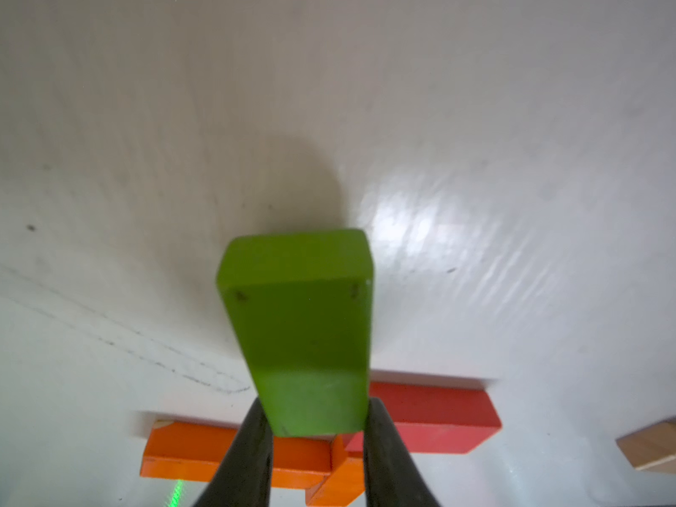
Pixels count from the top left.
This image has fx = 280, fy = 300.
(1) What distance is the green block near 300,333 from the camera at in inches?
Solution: 2.4
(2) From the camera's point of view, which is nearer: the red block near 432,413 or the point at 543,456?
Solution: red block near 432,413
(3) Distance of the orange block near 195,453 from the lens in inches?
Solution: 4.8
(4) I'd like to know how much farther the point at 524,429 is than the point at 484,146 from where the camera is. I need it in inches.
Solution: 4.0
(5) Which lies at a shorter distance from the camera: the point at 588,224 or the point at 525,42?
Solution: point at 525,42
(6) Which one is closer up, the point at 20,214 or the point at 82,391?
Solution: point at 20,214
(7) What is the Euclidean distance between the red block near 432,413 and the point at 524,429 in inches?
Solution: 3.3
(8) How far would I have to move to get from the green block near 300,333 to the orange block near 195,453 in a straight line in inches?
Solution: 4.2
